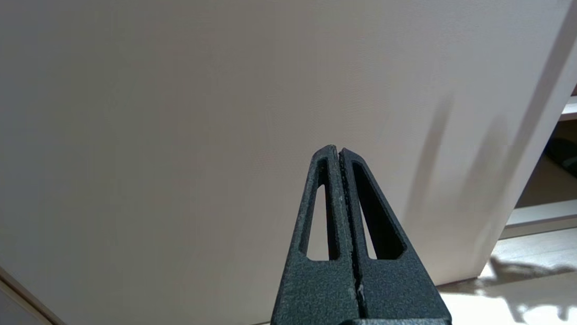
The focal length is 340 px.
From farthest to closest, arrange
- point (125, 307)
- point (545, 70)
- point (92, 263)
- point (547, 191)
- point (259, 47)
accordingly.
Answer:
point (547, 191)
point (125, 307)
point (92, 263)
point (545, 70)
point (259, 47)

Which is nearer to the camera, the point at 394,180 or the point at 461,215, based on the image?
the point at 394,180

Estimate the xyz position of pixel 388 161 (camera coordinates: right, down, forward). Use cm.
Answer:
(16.1, -0.2, 54.0)

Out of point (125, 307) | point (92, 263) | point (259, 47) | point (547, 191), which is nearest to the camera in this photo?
point (259, 47)

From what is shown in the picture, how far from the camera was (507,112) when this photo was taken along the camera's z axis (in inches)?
20.15

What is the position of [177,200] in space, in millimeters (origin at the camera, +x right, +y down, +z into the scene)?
(-170, 59, 537)

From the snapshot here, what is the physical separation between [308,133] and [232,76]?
13.3cm

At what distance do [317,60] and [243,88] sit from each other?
0.10 metres

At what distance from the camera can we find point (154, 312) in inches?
28.66

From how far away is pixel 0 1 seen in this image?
34.9 centimetres

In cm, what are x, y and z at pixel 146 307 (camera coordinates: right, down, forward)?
(-29.4, 30.1, 71.3)

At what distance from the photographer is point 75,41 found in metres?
0.38

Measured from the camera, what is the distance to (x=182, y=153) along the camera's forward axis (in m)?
0.48

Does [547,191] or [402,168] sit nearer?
[402,168]

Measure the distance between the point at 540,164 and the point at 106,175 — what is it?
1.19 metres

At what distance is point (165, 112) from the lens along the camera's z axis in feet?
1.45

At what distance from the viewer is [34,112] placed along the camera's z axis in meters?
0.42

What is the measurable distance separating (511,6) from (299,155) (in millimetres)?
333

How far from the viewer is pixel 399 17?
398 mm

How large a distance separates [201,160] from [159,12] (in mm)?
200

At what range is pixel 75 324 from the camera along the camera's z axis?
726mm

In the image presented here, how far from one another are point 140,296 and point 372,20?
65.1cm

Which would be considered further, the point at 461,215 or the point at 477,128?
the point at 461,215
